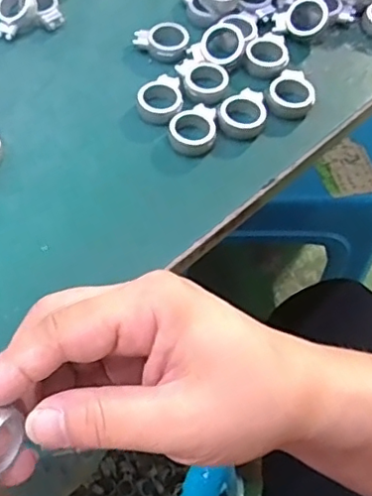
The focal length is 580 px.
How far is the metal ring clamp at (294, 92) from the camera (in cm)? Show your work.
Endpoints: (290, 70), (290, 120)
Actual size ≈ 2.9 cm
Apparent size = 120 - 70 = 50 px
Depth = focal length × actual size / apparent size = 580 × 2.9 / 50 = 33.6 cm
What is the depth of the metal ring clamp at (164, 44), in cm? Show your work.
Endpoints: (132, 42), (189, 42)
Actual size ≈ 3.6 cm
Apparent size = 189 - 132 = 57 px
Depth = focal length × actual size / apparent size = 580 × 3.6 / 57 = 36.6 cm
